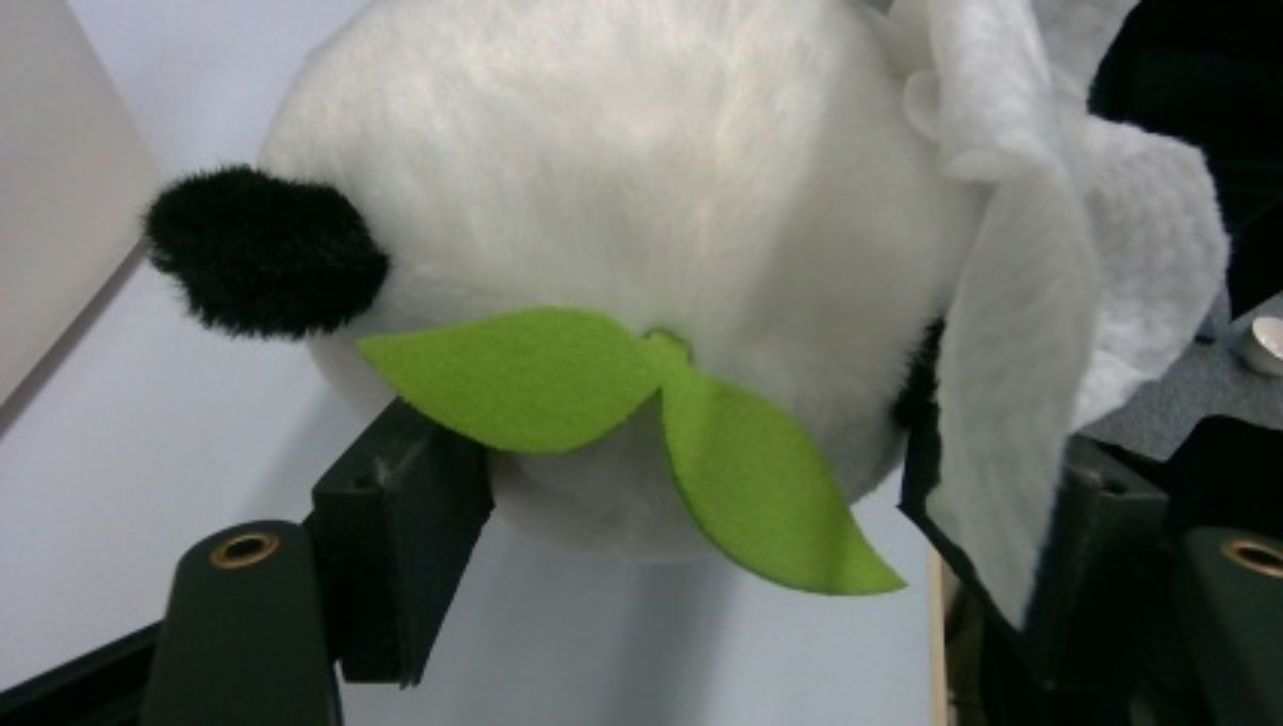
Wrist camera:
To drag a selection box from the center of the green felt leaf at pixel (531, 379) to the center of the plush panda at pixel (621, 219) in top-origin pixel coordinates, would the y displacement be negative or positive? Negative.
Turn the image a quarter turn counterclockwise. Which of the green felt leaf at pixel (531, 379) or the plush panda at pixel (621, 219) would then be further left? The plush panda.
